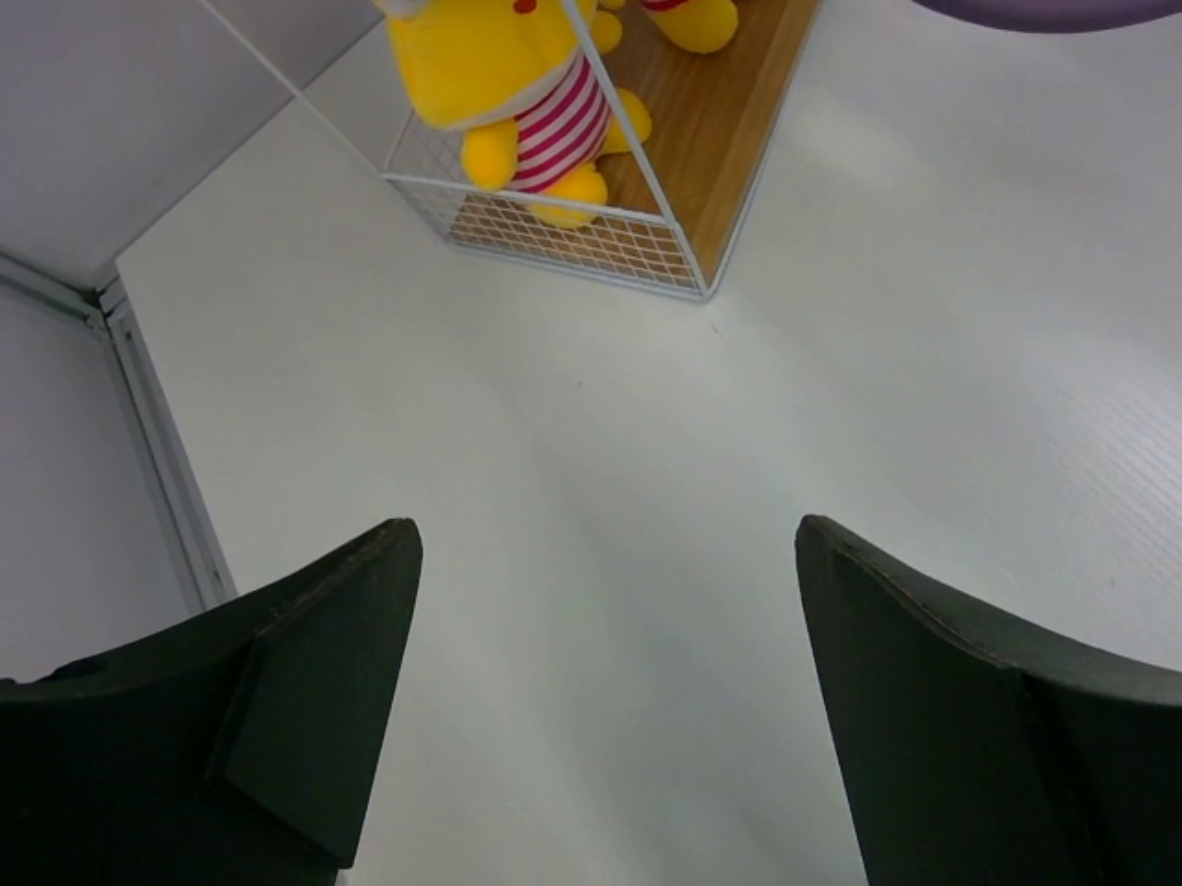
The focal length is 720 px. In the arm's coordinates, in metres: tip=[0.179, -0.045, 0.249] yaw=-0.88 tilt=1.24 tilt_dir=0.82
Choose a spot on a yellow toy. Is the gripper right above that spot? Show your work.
Yellow toy: at (494, 69)
Going straight down, the gripper lands at: (777, 633)
Offset right in the image: about -0.089 m
Offset up in the image: about 0.247 m
Image right, in the arm's axes = (cos(yaw), sin(yaw)) = (cos(-0.88), sin(-0.88)) = (0.637, -0.771)
Image up, in the arm's axes = (-sin(yaw), cos(yaw)) = (0.771, 0.637)
Move = offset right * image right + offset up * image up = -0.089 * (0.637, -0.771) + 0.247 * (0.771, 0.637) = (0.134, 0.226) m
Target = tip + move = (0.179, -0.045) + (0.134, 0.226) = (0.313, 0.181) m
Length of the move = sqrt(0.134^2 + 0.226^2) = 0.263 m
Lined up (within 0.02 m)? 0.263 >= 0.02, so no
